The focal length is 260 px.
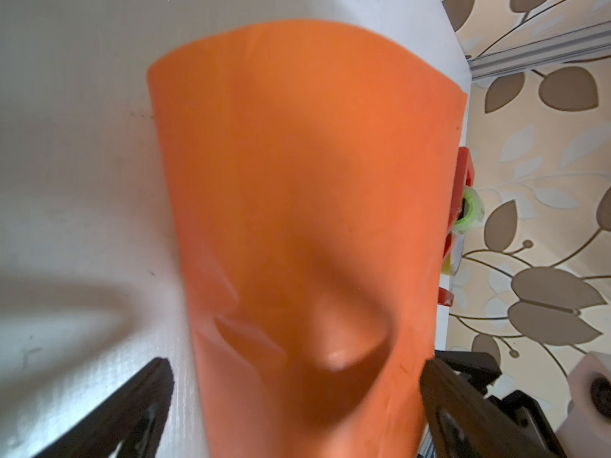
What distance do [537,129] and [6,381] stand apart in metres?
0.784

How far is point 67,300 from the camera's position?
0.087 metres

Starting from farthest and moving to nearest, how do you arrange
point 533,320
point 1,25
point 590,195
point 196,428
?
point 533,320
point 590,195
point 196,428
point 1,25

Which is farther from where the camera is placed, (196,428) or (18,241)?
(196,428)

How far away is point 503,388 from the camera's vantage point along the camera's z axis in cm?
60.9

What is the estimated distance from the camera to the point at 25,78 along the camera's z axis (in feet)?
0.244

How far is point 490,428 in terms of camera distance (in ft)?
0.208

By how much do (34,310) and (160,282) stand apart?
0.128ft

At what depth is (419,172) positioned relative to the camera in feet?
0.312

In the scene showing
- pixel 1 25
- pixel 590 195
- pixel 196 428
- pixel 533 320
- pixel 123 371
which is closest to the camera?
pixel 1 25

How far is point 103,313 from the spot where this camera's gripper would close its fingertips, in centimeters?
7.7

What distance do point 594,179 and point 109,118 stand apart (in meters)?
0.747

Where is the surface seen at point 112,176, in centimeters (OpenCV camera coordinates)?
(-7.2, -1.8, 9.3)

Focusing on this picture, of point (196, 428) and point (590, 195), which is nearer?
point (196, 428)

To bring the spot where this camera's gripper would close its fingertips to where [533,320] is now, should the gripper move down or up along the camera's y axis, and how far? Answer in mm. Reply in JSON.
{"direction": "down", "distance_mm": 134}

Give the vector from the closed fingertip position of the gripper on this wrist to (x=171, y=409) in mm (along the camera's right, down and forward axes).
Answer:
(-60, 29, 25)

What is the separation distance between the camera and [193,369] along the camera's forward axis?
0.412 ft

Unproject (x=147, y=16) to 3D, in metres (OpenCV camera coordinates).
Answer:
(-0.061, -0.076, 0.096)

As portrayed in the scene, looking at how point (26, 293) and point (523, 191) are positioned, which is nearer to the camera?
point (26, 293)

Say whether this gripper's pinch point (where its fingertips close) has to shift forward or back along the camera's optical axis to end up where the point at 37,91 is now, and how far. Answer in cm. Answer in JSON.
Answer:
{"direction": "back", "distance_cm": 1.7}

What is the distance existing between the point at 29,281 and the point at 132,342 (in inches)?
1.61

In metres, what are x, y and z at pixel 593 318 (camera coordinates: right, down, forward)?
(0.559, 0.163, 0.513)

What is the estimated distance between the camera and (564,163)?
1.732ft

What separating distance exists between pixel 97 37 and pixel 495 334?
79.5 cm

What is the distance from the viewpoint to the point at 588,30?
469 millimetres

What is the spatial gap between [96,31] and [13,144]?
4.5 cm

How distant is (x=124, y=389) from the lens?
0.073m
